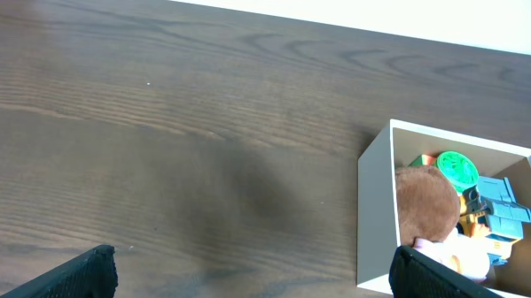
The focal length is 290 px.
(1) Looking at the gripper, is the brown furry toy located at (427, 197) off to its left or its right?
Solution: right
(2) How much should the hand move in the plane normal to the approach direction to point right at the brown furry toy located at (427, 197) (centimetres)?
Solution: 19.3 to the right and 10.1 down
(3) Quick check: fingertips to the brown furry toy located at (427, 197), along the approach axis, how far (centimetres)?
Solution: 19.0
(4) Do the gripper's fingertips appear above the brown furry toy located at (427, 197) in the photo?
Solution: no
